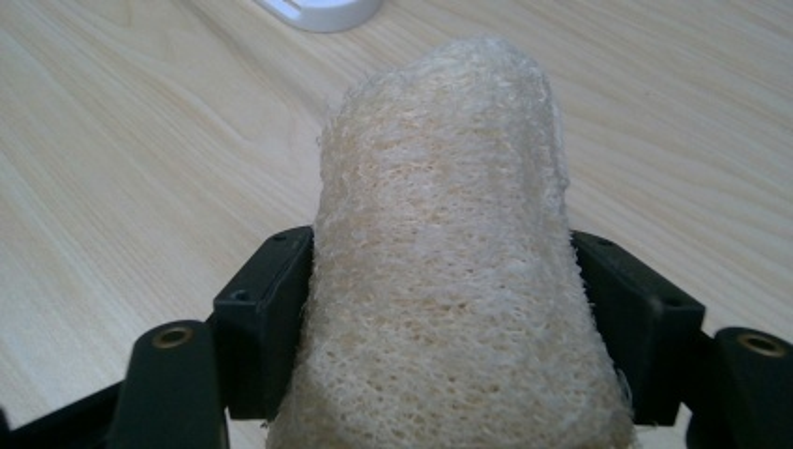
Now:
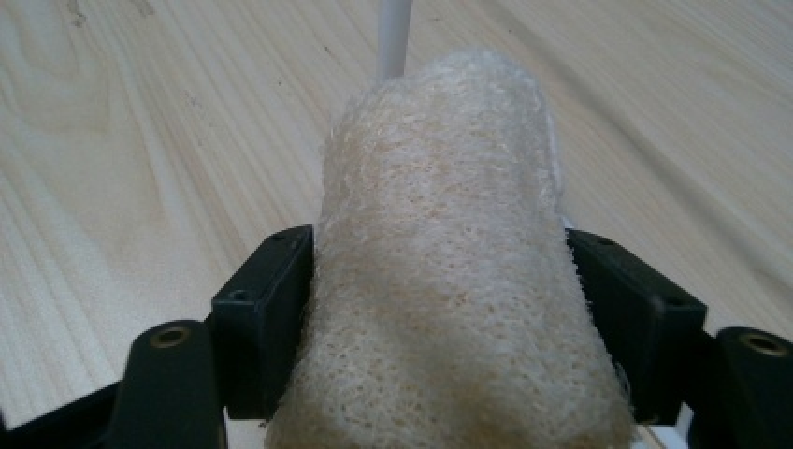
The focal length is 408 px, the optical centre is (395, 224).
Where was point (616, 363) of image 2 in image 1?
on the gripper
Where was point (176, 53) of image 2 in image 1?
out of view
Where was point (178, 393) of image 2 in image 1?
on the gripper
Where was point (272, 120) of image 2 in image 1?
out of view
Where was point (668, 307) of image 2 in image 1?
on the gripper
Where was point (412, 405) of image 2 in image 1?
moved
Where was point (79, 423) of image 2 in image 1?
on the gripper
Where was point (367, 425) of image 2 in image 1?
moved
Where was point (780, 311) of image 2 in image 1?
out of view
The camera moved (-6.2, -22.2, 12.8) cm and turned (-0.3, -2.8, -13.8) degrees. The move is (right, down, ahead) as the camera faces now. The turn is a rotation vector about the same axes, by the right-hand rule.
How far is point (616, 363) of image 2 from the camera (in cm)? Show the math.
Match in image 1: it moves with the camera, so can't triangulate
Depth by eye ≈ 7.5 cm
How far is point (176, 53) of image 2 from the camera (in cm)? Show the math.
Match in image 1: out of view, so can't triangulate
Depth by eye ≈ 17.1 cm
